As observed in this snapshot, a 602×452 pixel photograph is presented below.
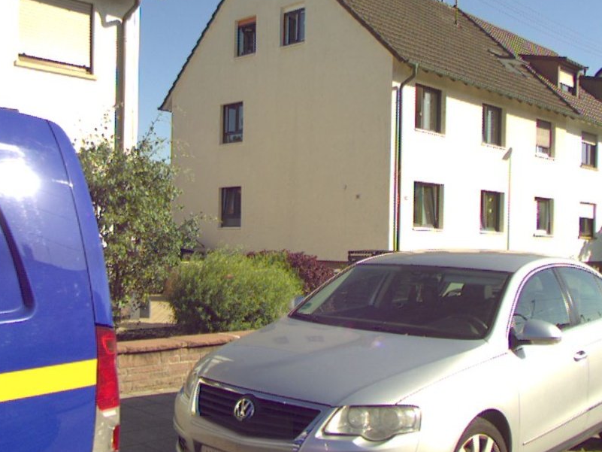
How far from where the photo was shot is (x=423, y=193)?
22.6 metres

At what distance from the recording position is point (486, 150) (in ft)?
81.8

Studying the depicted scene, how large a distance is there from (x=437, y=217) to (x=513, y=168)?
466 centimetres

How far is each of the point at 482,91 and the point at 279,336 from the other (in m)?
21.4

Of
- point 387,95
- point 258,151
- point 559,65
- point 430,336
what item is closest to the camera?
point 430,336

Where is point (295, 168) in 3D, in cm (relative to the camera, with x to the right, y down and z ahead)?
(-22, -168, 2310)

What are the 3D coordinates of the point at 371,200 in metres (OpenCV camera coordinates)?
(1.88, -0.67, 21.37)

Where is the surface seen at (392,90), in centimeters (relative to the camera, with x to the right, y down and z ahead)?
(239, -351, 2106)

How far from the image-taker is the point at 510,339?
460 centimetres

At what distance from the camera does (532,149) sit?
2756 cm

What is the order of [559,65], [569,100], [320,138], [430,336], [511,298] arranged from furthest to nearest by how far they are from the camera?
[559,65] → [569,100] → [320,138] → [511,298] → [430,336]

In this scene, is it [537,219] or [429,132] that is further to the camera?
[537,219]

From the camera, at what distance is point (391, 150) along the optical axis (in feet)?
69.0

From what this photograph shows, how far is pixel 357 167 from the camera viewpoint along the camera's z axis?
21.7 metres

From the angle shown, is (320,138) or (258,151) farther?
(258,151)

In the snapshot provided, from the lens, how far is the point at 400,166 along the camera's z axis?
2117 cm

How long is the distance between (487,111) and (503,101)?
2.03ft

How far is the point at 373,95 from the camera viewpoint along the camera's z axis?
70.4 feet

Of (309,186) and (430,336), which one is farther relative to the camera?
(309,186)

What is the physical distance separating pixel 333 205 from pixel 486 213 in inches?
242

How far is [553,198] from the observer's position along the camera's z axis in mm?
29463

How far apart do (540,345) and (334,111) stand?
1798 centimetres

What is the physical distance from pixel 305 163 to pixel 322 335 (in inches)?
728
